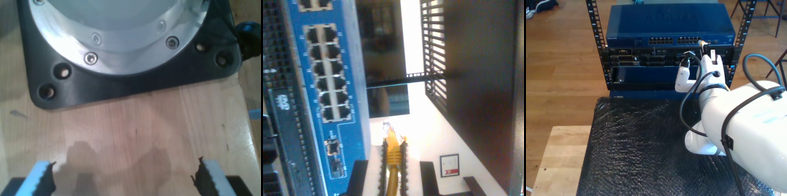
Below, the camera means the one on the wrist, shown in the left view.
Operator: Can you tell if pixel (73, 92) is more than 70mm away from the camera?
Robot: Yes.
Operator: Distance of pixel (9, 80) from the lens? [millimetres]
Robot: Close to 177mm.
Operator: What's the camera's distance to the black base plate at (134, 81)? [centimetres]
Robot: It's about 16cm away.
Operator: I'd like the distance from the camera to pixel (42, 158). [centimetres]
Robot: It's about 17cm away.
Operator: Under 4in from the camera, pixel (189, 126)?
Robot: No.
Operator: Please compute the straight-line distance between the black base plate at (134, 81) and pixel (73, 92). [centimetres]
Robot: I'd say 4cm.
